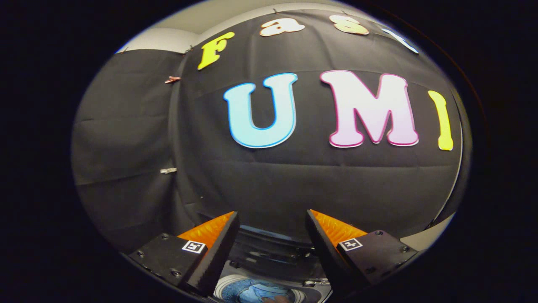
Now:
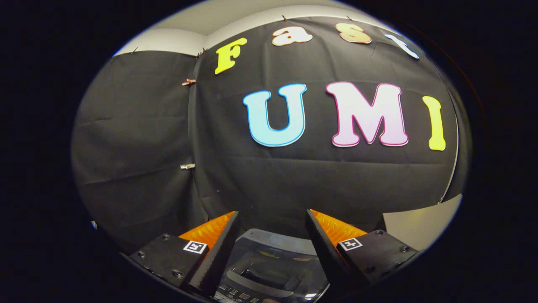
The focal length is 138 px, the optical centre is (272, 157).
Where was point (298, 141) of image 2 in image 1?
[287, 141]
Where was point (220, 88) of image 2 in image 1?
[201, 84]
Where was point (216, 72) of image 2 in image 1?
[199, 67]
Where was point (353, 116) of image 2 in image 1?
[355, 109]
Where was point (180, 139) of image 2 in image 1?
[161, 141]
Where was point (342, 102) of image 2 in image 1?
[340, 92]
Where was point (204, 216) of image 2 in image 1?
[189, 223]
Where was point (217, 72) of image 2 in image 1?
[200, 67]
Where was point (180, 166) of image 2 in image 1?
[160, 170]
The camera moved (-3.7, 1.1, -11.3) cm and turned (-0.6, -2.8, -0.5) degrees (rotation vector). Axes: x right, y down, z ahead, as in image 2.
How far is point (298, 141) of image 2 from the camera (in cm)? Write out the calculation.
In image 1: (287, 141)
Lens distortion: small
Corrected for the turn = (287, 141) rotated by (0.6, 2.8, 0.5) degrees = (294, 140)
Disparity in x = 294 - 298 = -4 px, too small to triangulate
Depth ≈ 60.9 cm
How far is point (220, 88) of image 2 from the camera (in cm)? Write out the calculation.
In image 1: (201, 84)
Lens distortion: too large to triangulate
Depth ≈ 75.8 cm
